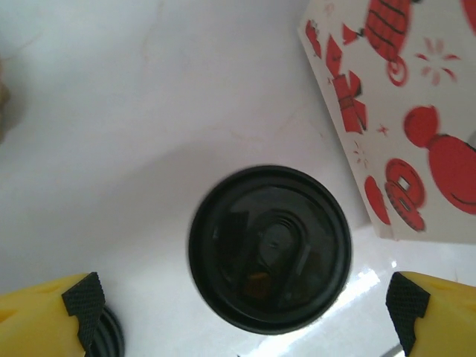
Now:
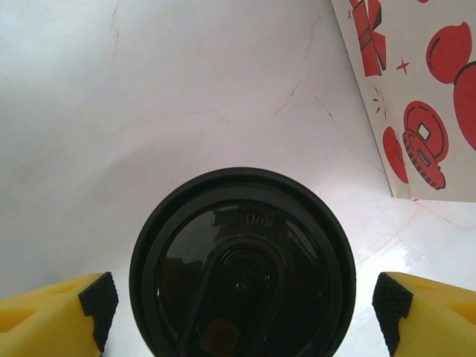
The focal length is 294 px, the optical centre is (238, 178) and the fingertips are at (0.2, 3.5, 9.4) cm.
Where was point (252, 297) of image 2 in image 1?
[284, 254]
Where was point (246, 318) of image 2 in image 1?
[279, 270]
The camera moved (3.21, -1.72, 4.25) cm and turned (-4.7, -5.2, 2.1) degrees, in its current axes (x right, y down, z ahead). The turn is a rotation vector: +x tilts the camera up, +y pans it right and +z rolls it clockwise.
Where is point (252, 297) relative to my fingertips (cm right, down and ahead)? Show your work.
In image 1: (284, 254)
Lens distortion: small
Corrected for the turn = (284, 254) rotated by (4.7, 5.2, -2.1) degrees = (313, 228)
Parallax in y = 228 − 297 = -69 px
Pixels from centre = 228 − 178 = 50 px
Depth = (focal length × move down − pixels from centre × move ahead) / parallax = (294 × (-1.72) − 50 × 4.25) / (-69) = (-505.68 − 212.5) / (-69) = -718.18 / (-69) = 10.4 cm
Right of the camera = (x − centre x) × depth / focal length = (252 − 238) × 10.4 / 294 = 0.5 cm
Down from the camera = (y − centre y) × depth / focal length = (297 − 178) × 10.4 / 294 = 4.2 cm
Offset = (right, down, depth) − fingertips = (0.5, 4.2, 10.4) − (0.2, 3.5, 9.4) = (0.3, 0.7, 1.0) cm
Between the fingers? maybe
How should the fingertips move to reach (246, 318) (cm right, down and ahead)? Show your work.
In image 1: (279, 270)
Lens distortion: small
Corrected for the turn = (279, 270) rotated by (4.7, 5.2, -2.1) degrees = (308, 243)
Parallax in y = 243 − 318 = -75 px
Pixels from centre = 243 − 178 = 65 px
Depth = (focal length × move down − pixels from centre × move ahead) / parallax = (294 × (-1.72) − 65 × 4.25) / (-75) = (-505.68 − 276.25) / (-75) = -781.93 / (-75) = 10.4 cm
Right of the camera = (x − centre x) × depth / focal length = (246 − 238) × 10.4 / 294 = 0.3 cm
Down from the camera = (y − centre y) × depth / focal length = (318 − 178) × 10.4 / 294 = 5.0 cm
Offset = (right, down, depth) − fingertips = (0.3, 5.0, 10.4) − (0.2, 3.5, 9.4) = (0.1, 1.5, 1.0) cm
Between the fingers? no
